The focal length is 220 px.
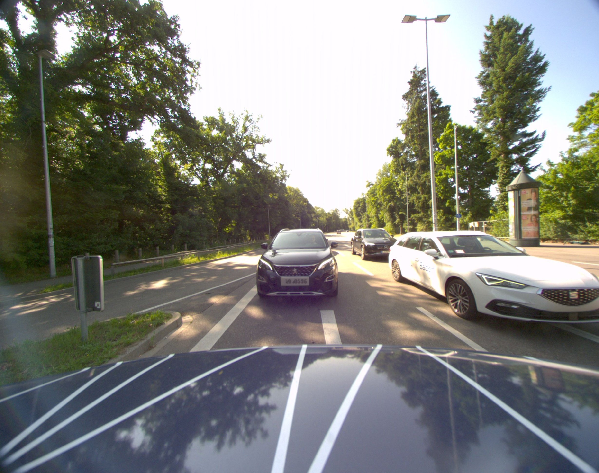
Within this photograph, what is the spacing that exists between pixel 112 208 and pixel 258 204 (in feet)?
79.3

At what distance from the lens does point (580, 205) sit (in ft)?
50.4

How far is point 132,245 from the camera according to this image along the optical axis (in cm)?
1724

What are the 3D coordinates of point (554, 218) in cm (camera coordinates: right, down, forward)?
(1949, -135, 1637)

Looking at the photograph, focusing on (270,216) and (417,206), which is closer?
(417,206)

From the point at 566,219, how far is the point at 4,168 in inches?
1312

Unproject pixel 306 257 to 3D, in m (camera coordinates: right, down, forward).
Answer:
(0.18, 0.48, 5.20)

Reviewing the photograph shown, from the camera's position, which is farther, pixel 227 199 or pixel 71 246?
pixel 227 199

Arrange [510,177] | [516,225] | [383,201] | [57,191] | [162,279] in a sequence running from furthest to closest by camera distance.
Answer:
[383,201], [510,177], [516,225], [57,191], [162,279]

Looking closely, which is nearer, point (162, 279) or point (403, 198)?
point (162, 279)

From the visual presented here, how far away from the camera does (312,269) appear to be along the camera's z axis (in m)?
4.77

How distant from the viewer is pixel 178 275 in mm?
10325

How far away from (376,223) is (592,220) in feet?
172

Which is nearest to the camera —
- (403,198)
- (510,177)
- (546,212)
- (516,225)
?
(516,225)

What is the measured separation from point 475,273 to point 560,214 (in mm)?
21057

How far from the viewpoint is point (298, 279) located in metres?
4.30

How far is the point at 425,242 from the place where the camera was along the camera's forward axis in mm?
5064

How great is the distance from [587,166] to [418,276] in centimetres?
2162

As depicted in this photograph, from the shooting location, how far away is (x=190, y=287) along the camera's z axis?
744 centimetres

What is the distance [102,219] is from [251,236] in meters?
27.7

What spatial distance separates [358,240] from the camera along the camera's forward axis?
39.9 feet

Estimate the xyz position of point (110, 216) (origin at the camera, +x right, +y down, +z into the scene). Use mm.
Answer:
(-11769, -1245, 14146)

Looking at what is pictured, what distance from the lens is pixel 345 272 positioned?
28.1ft
